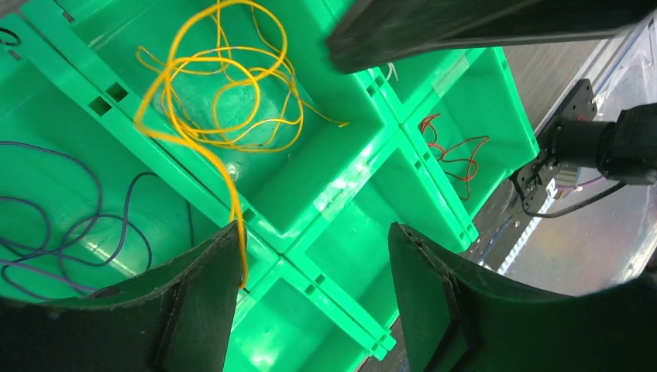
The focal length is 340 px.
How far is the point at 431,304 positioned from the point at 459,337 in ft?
0.060

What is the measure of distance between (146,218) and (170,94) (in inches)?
3.51

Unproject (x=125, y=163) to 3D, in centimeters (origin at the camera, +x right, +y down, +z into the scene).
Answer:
(-13.6, -1.5, 22.3)

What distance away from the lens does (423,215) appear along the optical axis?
302mm

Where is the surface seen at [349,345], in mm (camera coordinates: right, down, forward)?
(21, 153, 322)

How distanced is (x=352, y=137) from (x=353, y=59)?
15.9 centimetres

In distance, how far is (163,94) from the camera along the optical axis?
0.222 meters

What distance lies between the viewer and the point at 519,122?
30.9 cm

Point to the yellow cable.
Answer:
(232,85)

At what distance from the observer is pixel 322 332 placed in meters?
0.339

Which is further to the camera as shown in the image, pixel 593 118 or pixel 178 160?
pixel 593 118

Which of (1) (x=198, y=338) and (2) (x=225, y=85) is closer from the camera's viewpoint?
(1) (x=198, y=338)

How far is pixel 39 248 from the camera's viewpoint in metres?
0.207

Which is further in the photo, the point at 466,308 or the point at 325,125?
the point at 325,125

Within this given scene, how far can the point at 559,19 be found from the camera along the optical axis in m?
0.085

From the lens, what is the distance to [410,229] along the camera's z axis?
0.130 metres

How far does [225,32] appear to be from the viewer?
237mm

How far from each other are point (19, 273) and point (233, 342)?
0.162 m
